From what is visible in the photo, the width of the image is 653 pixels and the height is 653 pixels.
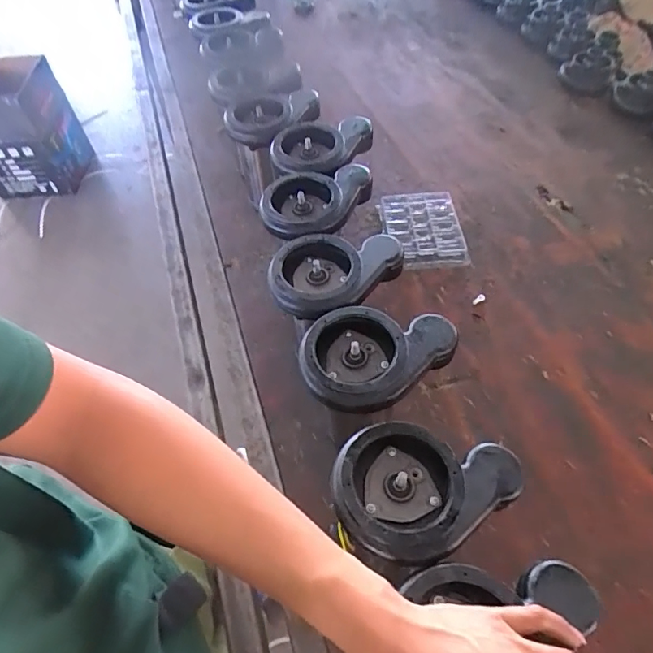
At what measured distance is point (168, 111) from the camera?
1.13 m

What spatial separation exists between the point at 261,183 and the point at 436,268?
34.5cm

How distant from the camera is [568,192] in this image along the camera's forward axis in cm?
103.5

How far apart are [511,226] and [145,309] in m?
1.70

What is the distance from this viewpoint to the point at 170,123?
3.659ft

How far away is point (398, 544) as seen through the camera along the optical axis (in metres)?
0.39

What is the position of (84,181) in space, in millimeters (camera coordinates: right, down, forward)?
(-1184, -711, 2321)

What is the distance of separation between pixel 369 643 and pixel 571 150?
1.10m

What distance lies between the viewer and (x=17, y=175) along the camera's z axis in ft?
6.94

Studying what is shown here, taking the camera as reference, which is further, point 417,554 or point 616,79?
point 616,79

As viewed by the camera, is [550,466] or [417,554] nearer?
[417,554]

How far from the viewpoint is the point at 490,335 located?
2.426 ft

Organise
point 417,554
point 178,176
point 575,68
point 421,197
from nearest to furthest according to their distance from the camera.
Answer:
point 417,554 < point 421,197 < point 178,176 < point 575,68

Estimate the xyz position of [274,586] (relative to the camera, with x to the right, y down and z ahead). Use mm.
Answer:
(-33, 165, 300)

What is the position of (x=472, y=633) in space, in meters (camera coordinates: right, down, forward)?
(0.095, 0.200, 0.308)

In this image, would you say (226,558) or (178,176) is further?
(178,176)

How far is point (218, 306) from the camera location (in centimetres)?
77.2

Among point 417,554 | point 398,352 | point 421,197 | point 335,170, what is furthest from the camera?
point 421,197

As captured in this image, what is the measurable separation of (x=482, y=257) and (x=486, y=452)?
0.50 meters

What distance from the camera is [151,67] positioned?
4.609ft

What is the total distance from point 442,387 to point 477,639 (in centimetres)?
40.6

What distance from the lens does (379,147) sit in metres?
1.02

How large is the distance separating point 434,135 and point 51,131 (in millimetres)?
1795
